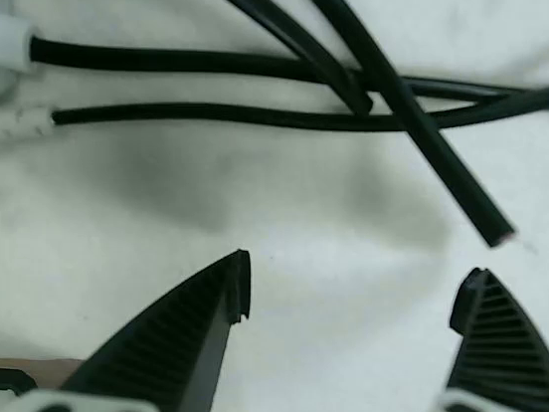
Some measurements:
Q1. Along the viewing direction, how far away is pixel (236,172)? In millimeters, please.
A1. About 122 millimeters

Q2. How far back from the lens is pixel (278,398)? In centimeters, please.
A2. About 17.1 centimeters

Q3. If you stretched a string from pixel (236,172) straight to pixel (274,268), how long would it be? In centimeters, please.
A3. About 3.4 centimeters

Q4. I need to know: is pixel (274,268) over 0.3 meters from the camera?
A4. No

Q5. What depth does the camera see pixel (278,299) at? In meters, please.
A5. About 0.144 meters

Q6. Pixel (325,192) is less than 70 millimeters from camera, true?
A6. No

